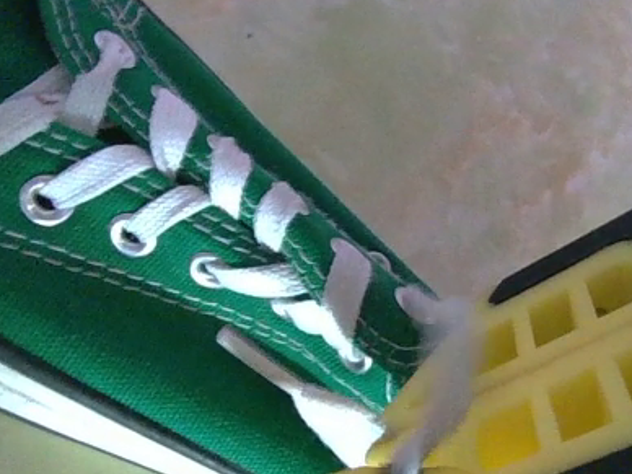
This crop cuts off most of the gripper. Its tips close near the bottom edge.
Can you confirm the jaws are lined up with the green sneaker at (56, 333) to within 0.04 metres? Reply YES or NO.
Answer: NO
